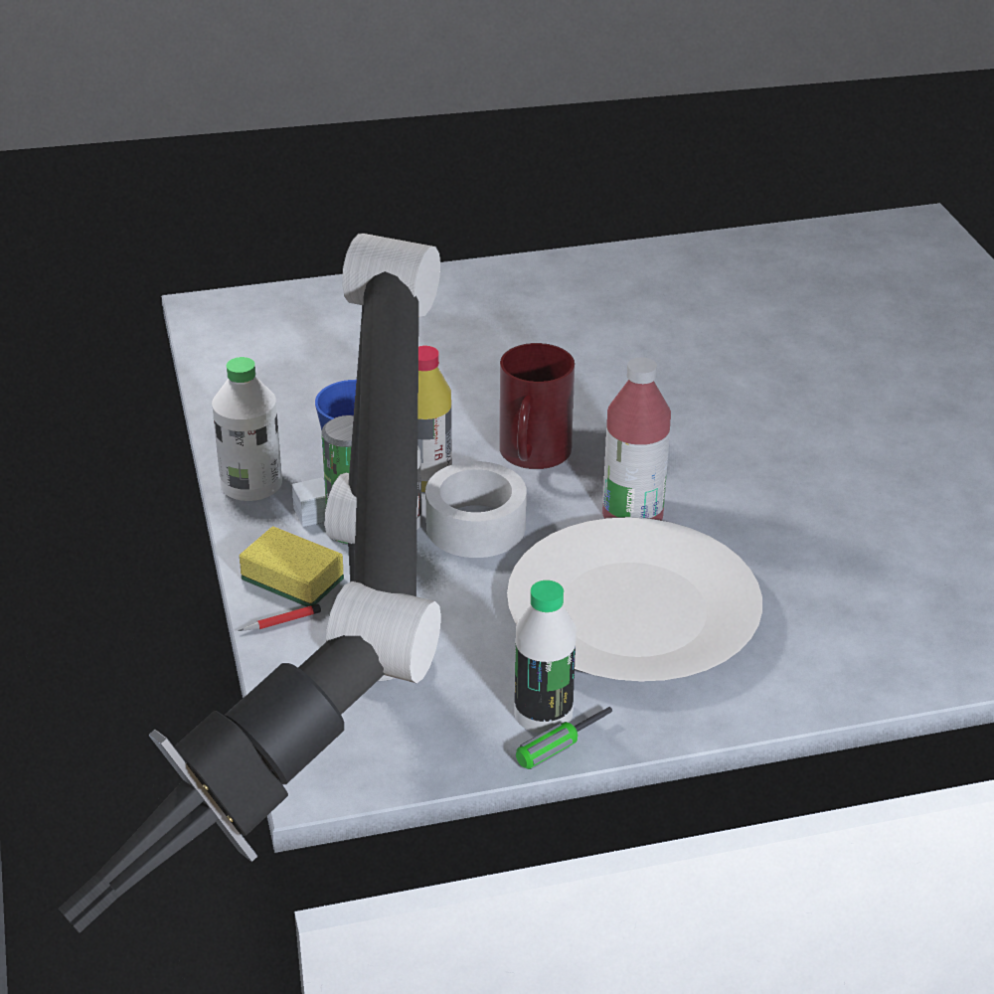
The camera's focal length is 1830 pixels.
1. Judging from the image, how far is the cube at (309, 501) from the bottle at (247, 434)? A rough figure will do.
Best guess: 0.1 m.
